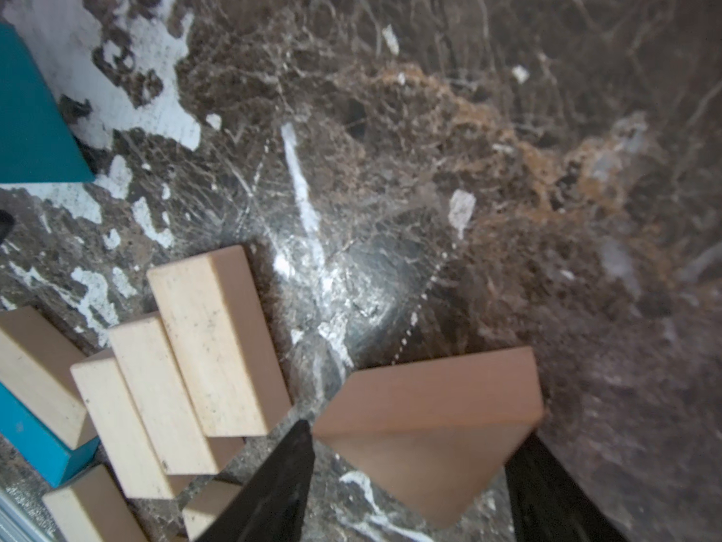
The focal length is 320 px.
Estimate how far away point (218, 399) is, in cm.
11.1
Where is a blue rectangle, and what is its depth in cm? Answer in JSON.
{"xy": [48, 455], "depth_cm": 15.0}
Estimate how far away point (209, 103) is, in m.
0.103
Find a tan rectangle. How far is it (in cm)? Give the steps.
Position in the image: (188, 453)
Edge pixels: (117, 326), (215, 473)
Apparent span = sqrt((215 - 117)^2 + (473 - 326)^2) = 177 px
Real span: about 6.2 cm
Distance = focal length * real span / apparent span = 320 * 6.2 / 177 = 11.2 cm
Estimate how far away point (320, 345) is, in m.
0.112
